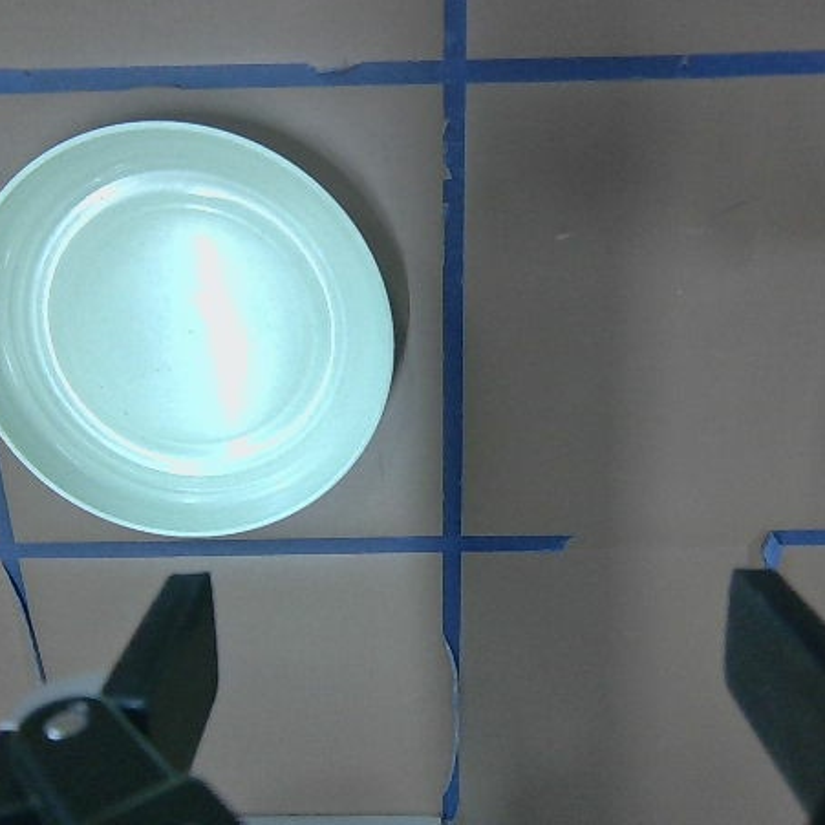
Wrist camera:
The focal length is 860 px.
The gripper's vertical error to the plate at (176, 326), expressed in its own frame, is 0.5 inches up.
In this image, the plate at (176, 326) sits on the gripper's left.
